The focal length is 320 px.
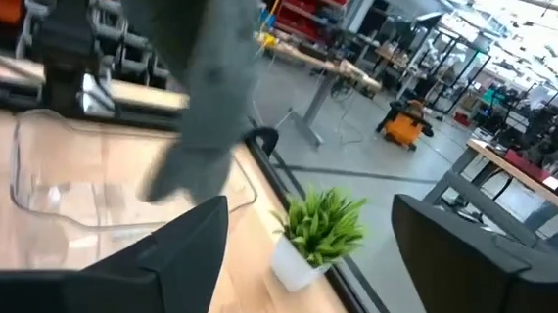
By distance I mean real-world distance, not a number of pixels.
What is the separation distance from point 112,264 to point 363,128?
14.146 ft

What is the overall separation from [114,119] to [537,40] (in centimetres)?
594.7

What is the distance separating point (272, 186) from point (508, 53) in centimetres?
573.2

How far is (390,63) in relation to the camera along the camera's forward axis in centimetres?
536.5

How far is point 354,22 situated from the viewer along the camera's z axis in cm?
530.5

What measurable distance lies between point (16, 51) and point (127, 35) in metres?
0.69

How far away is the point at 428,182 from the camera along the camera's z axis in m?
3.62

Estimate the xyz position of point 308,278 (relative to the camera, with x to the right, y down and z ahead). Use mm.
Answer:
(40, 163, 425)

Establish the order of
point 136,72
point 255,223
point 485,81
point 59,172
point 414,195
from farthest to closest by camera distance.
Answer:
point 485,81 > point 414,195 > point 136,72 > point 255,223 > point 59,172

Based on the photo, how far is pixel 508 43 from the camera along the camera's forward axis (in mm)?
4779

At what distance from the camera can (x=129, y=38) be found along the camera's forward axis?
75.95 inches

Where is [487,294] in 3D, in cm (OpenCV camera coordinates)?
(4.2, 2.8, 6.3)

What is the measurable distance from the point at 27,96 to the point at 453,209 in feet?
9.39

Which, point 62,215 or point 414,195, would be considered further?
point 414,195

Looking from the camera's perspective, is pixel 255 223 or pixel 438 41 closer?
pixel 255 223

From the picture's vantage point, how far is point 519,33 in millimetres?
4669

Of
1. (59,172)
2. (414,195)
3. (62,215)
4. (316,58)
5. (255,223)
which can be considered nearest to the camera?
(62,215)

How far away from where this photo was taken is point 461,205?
2684 millimetres

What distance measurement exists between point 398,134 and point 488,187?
144.0 cm

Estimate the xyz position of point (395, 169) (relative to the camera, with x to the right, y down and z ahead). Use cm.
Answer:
(128.7, 14.4, 347.9)

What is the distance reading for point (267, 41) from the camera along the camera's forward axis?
7.532 ft

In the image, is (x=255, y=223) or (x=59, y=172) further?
(x=255, y=223)

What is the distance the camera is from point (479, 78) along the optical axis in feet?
16.53
